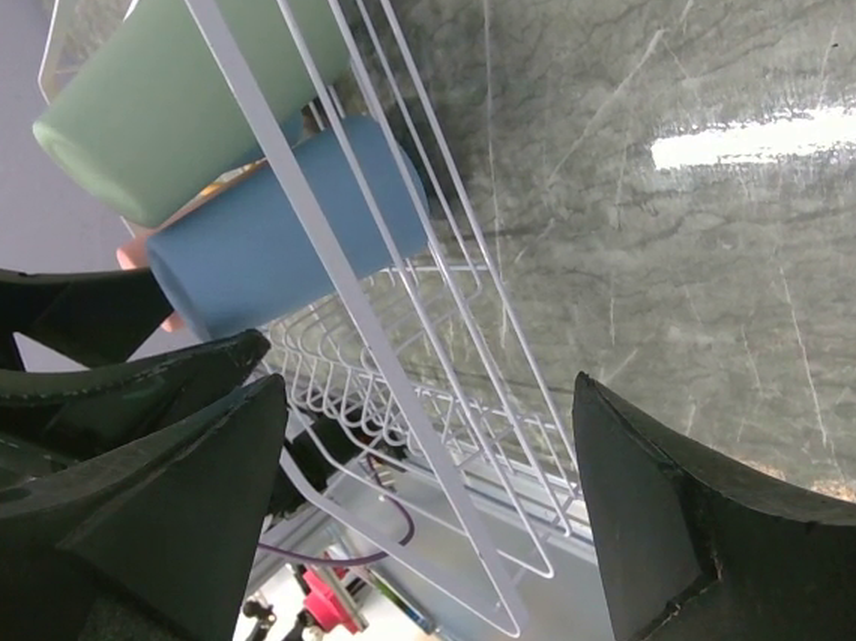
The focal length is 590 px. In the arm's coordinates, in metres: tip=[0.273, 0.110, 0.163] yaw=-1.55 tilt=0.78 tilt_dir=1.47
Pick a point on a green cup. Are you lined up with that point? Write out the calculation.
Green cup: pixel (146, 125)
Going straight down, the gripper lands at: (714, 162)
Offset right in the image ≈ -0.171 m
Offset up in the image ≈ 0.008 m
Image right, in the arm's axes = (cos(yaw), sin(yaw)) = (cos(-1.55), sin(-1.55)) = (0.021, -1.000)
Image up, in the arm's axes = (-sin(yaw), cos(yaw)) = (1.000, 0.021)
Move = offset right × image right + offset up × image up = -0.171 × (0.021, -1.000) + 0.008 × (1.000, 0.021) = (0.004, 0.171) m
Target = tip + move = (0.273, 0.110) + (0.004, 0.171) = (0.277, 0.281) m
Distance to move = √(0.004² + 0.171²) = 0.171 m
Lined up (within 0.02 m)? 0.171 ≥ 0.02, so no
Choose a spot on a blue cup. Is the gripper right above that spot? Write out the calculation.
Blue cup: pixel (236, 266)
Going straight down, the gripper lands at: (714, 162)
Offset right in the image ≈ -0.145 m
Offset up in the image ≈ -0.056 m
Image right, in the arm's axes = (cos(yaw), sin(yaw)) = (cos(-1.55), sin(-1.55)) = (0.021, -1.000)
Image up, in the arm's axes = (-sin(yaw), cos(yaw)) = (1.000, 0.021)
Move = offset right × image right + offset up × image up = -0.145 × (0.021, -1.000) + (-0.056) × (1.000, 0.021) = (-0.059, 0.144) m
Target = tip + move = (0.273, 0.110) + (-0.059, 0.144) = (0.214, 0.254) m
Distance to move = √((-0.059)² + 0.144²) = 0.156 m
Lined up (within 0.02 m)? 0.156 ≥ 0.02, so no
